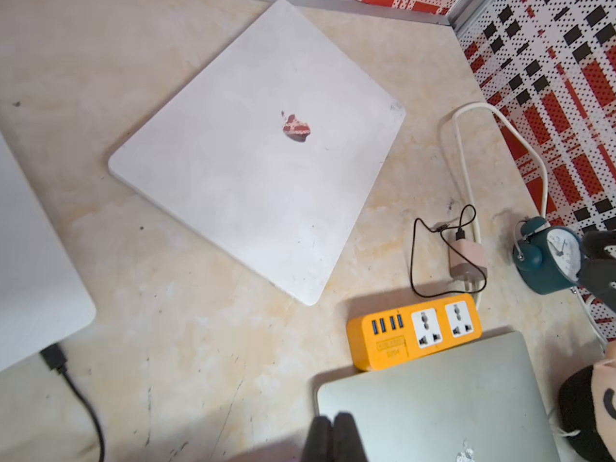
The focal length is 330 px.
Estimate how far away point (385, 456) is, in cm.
30.0
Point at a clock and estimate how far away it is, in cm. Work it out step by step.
Position in the image: (546, 251)
Opposite edges: (535, 291), (560, 226)
Size in pixels = sqrt((560 - 535)^2 + (291 - 226)^2) = 70 px
Actual size ≈ 9.4 cm
Distance from the camera = focal length * actual size / size in pixels = 330 * 9.4 / 70 = 44.3 cm
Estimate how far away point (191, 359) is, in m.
0.265
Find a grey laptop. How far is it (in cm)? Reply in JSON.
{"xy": [456, 400], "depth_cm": 35.1}
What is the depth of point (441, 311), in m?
0.357
